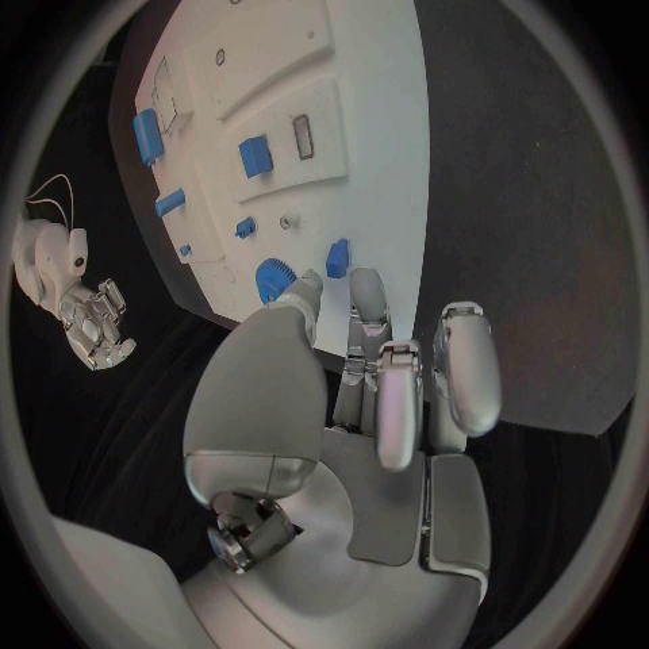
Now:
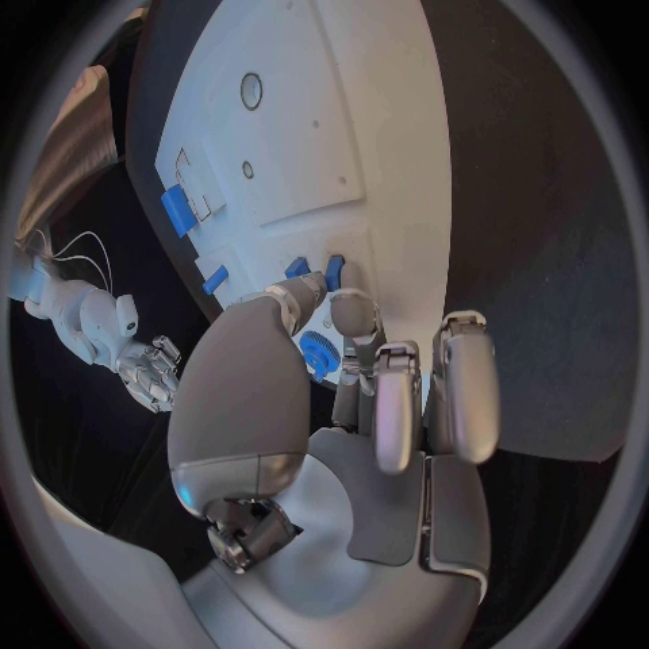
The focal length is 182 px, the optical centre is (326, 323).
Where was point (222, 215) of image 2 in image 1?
[188, 127]
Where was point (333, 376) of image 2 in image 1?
hidden
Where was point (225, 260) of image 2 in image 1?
[183, 181]
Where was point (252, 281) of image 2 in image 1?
[208, 204]
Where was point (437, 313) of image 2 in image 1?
[424, 188]
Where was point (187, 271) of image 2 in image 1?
[150, 226]
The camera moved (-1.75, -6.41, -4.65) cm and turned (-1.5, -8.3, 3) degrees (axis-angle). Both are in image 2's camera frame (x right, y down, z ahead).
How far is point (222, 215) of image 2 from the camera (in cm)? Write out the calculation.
Match in image 1: (188, 127)
Lens distortion: too large to triangulate
Depth by eye ≈ 18.1 cm
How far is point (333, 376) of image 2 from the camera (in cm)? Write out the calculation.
Match in image 1: hidden, so can't triangulate
Depth by eye ≈ 29.0 cm
